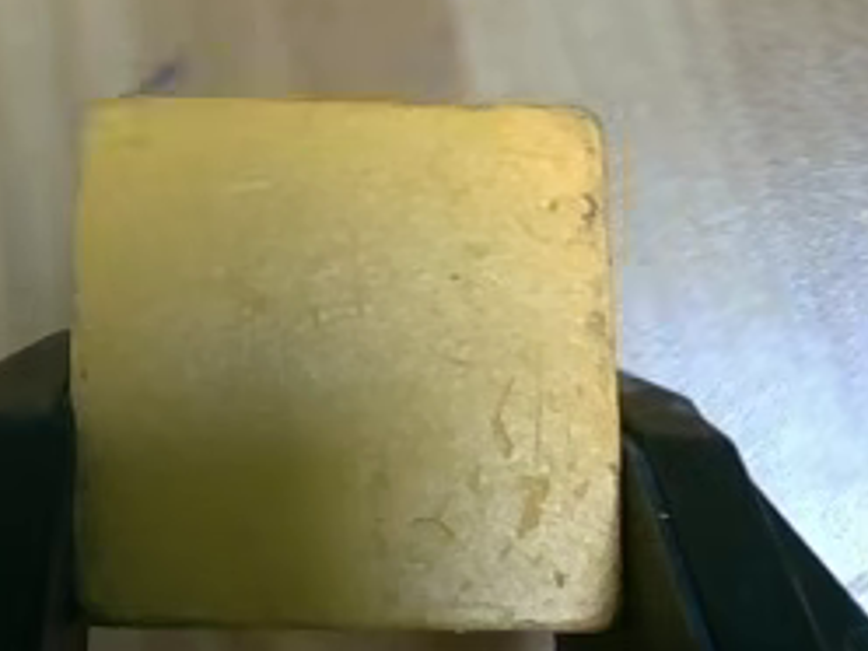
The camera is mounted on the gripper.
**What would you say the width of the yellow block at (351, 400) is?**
About 4.0 cm across.

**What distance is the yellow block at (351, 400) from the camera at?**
I'd say 10.2 cm.

